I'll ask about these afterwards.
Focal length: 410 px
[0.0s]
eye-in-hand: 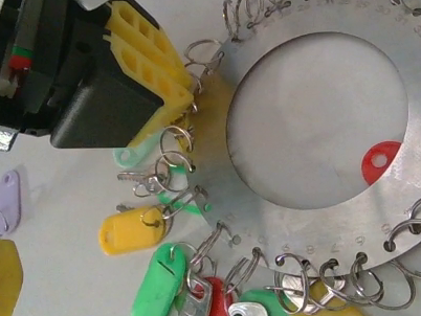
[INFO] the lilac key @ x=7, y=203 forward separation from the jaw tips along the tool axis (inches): 7
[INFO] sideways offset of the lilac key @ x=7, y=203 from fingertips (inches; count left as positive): 6
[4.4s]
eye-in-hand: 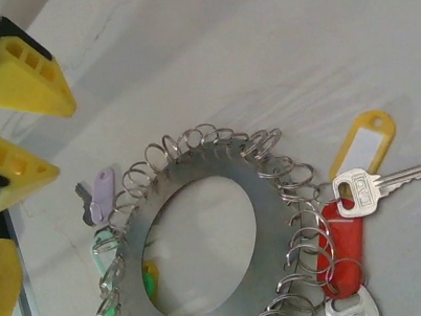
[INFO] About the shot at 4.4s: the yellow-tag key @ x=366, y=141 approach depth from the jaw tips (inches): 5
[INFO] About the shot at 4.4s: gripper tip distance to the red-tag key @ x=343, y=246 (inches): 5
